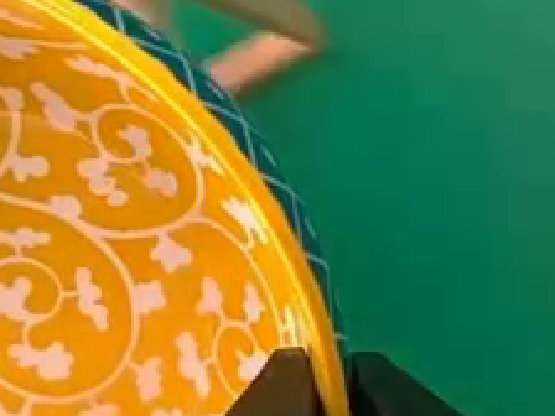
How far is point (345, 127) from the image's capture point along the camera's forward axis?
0.426 metres

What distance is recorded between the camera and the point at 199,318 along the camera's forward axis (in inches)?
5.34

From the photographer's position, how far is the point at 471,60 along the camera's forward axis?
1.288ft

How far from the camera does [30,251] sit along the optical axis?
5.63 inches

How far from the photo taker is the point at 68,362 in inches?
5.71

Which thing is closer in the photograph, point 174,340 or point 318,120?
point 174,340

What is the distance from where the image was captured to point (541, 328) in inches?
14.61

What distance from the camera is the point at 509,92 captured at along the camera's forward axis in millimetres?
383

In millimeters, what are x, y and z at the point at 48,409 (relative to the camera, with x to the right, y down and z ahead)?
(-42, 37, 146)

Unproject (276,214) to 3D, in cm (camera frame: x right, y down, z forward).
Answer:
(0.0, 0.1, 9.0)

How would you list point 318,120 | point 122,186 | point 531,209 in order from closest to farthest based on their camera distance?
point 122,186, point 531,209, point 318,120

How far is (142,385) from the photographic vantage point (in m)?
0.142

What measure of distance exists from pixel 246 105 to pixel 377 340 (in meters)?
0.151

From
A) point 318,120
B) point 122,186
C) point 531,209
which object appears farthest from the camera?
point 318,120

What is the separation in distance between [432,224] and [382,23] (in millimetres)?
106

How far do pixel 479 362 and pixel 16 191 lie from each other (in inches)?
11.56

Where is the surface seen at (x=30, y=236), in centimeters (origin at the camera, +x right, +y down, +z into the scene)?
(-4.4, 0.5, 14.2)

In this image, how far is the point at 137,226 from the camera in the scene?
137 mm

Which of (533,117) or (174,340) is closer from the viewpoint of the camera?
(174,340)

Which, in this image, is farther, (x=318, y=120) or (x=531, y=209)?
(x=318, y=120)

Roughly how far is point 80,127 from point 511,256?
0.945 ft

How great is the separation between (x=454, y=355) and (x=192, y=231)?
0.286 m
